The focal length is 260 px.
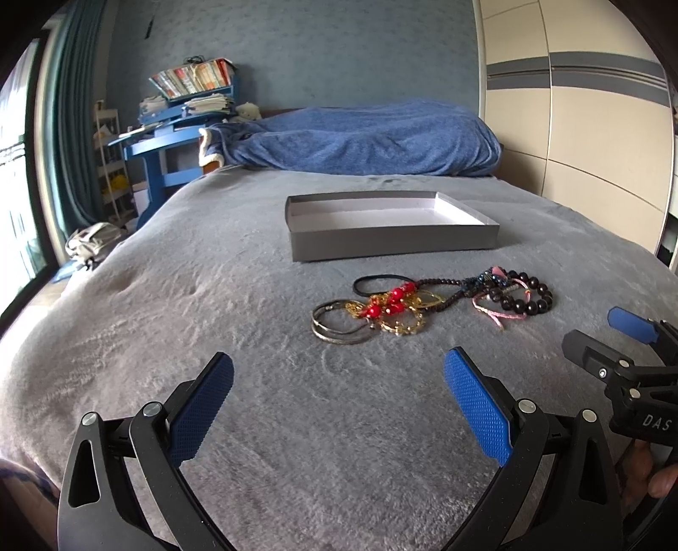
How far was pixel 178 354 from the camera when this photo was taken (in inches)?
6.44

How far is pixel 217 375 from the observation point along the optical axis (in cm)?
9.3

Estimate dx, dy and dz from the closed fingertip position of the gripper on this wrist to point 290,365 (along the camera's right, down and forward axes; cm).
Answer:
(-3.2, 2.1, 3.3)

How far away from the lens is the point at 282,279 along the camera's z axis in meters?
0.264

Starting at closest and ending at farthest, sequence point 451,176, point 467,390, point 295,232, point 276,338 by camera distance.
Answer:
point 467,390
point 276,338
point 295,232
point 451,176

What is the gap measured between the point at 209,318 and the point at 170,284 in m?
0.100

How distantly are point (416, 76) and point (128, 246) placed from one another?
2.088 meters

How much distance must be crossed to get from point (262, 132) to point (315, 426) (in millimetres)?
1229

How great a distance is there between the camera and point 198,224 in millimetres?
421

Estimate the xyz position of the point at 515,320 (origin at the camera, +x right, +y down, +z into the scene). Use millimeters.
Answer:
(159, 36, 195)

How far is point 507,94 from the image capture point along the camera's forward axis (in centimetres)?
125.7

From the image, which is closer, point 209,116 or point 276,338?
point 276,338

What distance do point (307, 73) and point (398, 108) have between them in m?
0.799

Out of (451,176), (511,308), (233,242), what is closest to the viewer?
(511,308)

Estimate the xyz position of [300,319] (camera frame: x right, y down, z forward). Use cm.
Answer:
(-3.1, 3.2, 20.9)

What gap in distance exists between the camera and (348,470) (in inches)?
3.93

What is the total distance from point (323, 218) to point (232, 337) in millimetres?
287

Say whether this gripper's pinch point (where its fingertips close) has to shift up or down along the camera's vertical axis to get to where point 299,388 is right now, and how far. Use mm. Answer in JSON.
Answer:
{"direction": "down", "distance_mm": 31}

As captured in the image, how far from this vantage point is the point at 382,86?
1.507 meters

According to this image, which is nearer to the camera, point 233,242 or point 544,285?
point 544,285

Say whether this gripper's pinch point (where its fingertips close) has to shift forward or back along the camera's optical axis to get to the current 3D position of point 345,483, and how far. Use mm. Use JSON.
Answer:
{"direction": "back", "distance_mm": 37}

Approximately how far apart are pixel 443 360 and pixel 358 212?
34.0cm

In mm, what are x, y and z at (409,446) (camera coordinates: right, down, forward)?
(35, 84, 109)

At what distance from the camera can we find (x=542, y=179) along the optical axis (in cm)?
119.0

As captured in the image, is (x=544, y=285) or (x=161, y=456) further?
(x=544, y=285)

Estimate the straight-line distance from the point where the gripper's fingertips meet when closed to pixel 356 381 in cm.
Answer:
3.6

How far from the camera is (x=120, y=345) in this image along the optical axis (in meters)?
0.162
